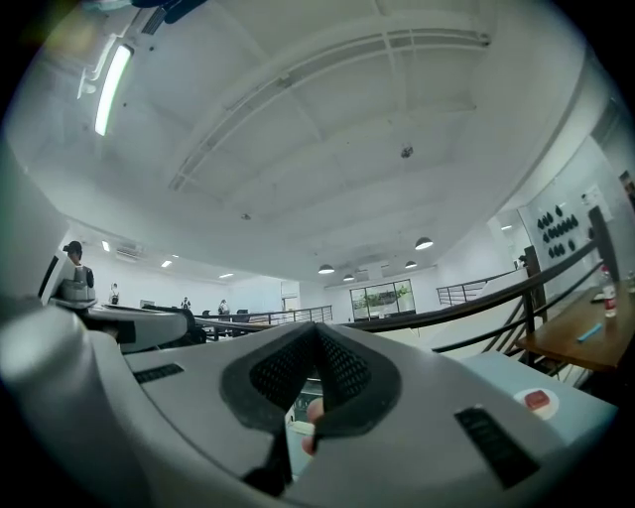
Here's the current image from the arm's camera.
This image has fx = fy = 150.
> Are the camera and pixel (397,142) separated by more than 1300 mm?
yep
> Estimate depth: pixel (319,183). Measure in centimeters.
around 287.2 cm
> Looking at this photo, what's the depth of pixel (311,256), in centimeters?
around 519.8 cm
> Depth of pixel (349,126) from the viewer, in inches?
around 74.2 in
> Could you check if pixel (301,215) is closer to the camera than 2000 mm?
nope
